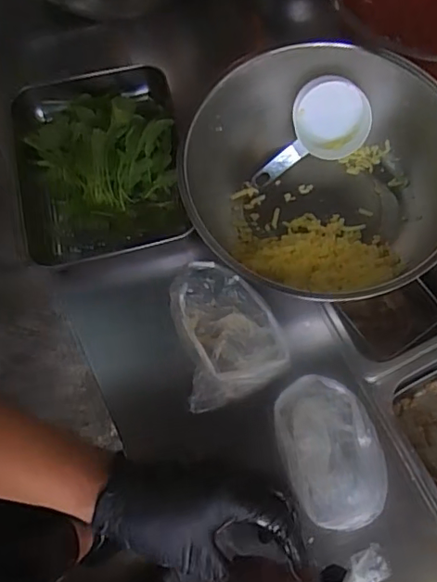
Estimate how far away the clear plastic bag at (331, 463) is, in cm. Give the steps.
Endpoints: (305, 375), (357, 530)
Actual size ≈ 16.9 cm
Size in pixels = √((357 − 305)² + (530 − 375)²) = 163 px
Focal length ≈ 540 px
Distance = focal length × actual size ÷ size in pixels = 540 × 16.9 ÷ 163 = 56.0 cm
